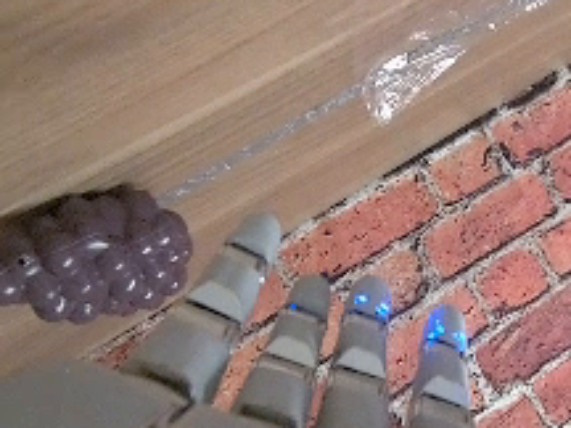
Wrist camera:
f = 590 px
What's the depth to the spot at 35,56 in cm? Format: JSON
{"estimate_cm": 25.2}
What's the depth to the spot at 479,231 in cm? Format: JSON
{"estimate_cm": 67.9}
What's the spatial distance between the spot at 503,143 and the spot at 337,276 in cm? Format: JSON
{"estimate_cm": 26.1}
